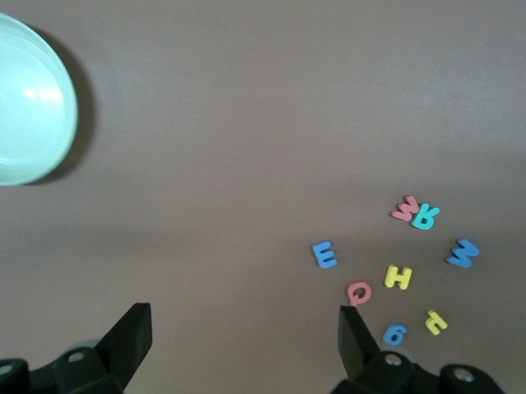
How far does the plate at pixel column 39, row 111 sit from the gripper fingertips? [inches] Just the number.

15.6

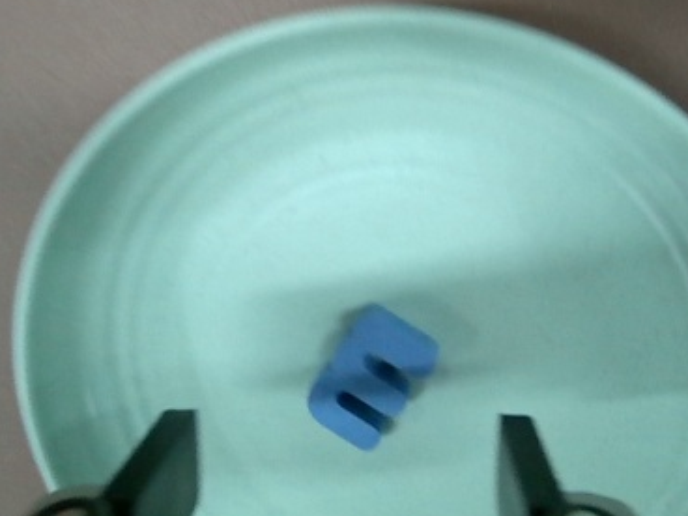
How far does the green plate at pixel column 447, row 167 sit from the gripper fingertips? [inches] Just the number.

2.9

